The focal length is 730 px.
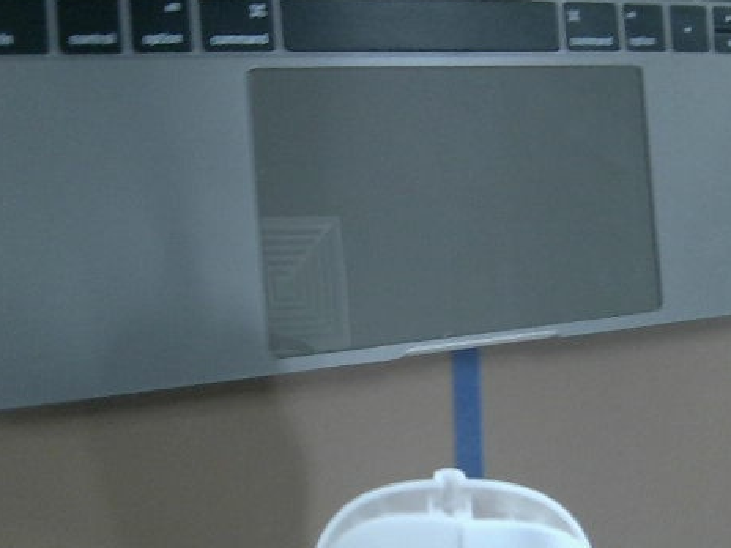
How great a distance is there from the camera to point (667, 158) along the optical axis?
26.2 centimetres

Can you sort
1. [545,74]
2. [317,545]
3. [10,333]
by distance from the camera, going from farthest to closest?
[545,74], [317,545], [10,333]

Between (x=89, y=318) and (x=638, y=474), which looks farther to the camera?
(x=638, y=474)

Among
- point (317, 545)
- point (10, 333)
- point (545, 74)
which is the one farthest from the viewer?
point (545, 74)

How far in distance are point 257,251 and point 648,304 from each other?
138 millimetres

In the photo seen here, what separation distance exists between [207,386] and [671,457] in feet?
0.552

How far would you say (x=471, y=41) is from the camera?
0.806ft

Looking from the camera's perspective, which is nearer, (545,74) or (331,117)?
(331,117)

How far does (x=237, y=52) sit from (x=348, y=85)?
3.5 centimetres

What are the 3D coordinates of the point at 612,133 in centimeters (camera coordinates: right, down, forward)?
(8.7, -5.0, 25.7)

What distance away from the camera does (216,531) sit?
21.8cm

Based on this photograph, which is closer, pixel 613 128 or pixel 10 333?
pixel 10 333

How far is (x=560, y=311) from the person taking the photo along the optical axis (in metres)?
0.247

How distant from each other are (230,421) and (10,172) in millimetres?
93

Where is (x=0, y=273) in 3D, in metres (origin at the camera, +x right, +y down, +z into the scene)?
(-0.098, 0.000, 0.201)

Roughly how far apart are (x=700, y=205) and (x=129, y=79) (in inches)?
7.80

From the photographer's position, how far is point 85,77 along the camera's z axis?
0.211 m

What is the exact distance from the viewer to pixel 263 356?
222 mm

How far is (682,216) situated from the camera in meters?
0.262

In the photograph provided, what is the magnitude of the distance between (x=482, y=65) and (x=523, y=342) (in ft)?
0.310

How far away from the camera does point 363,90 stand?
235 millimetres

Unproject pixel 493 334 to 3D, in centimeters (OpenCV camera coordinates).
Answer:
(4.3, 2.0, 24.1)

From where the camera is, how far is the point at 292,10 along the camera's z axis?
0.757 feet
